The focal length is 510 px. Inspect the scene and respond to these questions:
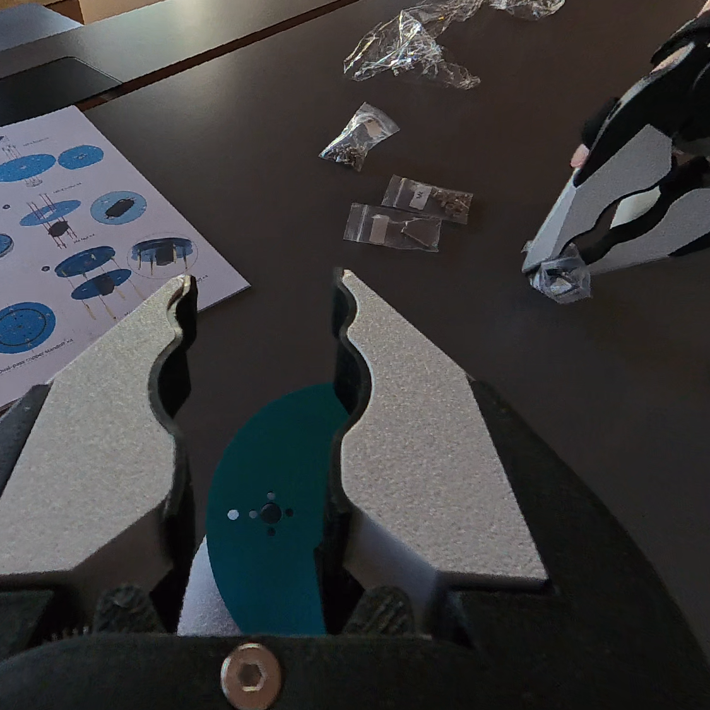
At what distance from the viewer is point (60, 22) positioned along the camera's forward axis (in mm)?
1458

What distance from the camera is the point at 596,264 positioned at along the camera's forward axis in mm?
312

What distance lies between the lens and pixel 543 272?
12.56 inches

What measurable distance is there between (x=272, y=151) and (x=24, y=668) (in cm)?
41.3

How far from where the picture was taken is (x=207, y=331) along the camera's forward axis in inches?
11.21

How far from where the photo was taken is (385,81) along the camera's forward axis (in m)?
0.500

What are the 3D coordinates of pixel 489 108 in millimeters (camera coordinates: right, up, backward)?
(118, 232, -485)

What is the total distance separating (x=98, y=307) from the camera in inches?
11.11

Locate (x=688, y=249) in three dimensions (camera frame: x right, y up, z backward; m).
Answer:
(0.166, 0.057, -0.294)

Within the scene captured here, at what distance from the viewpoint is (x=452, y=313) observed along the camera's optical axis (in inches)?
12.60

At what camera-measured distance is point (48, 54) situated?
47.4cm

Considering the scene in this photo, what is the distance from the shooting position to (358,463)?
80mm

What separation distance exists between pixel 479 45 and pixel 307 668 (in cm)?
65.6

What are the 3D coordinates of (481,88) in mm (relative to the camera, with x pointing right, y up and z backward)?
(117, 264, -509)

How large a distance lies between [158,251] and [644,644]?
0.318m
